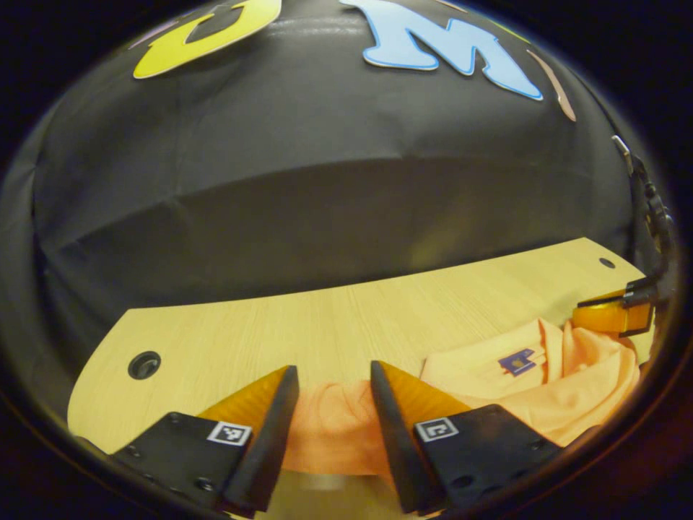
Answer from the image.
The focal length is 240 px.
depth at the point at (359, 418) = 133 mm
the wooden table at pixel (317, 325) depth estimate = 260 mm
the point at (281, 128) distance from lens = 240 mm
